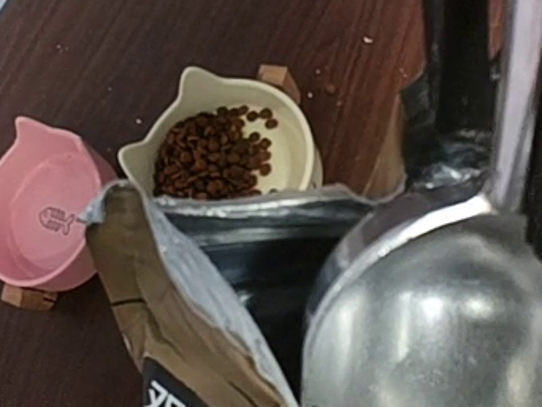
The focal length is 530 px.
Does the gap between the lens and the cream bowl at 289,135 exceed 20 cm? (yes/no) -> Yes.
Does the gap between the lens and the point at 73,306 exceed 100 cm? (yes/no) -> No.
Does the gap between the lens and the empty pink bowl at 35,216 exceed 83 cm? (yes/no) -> No.
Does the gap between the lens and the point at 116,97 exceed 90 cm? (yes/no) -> No.
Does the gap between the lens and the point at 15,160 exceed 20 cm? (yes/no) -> Yes.
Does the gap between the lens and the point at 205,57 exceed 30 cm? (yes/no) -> Yes.
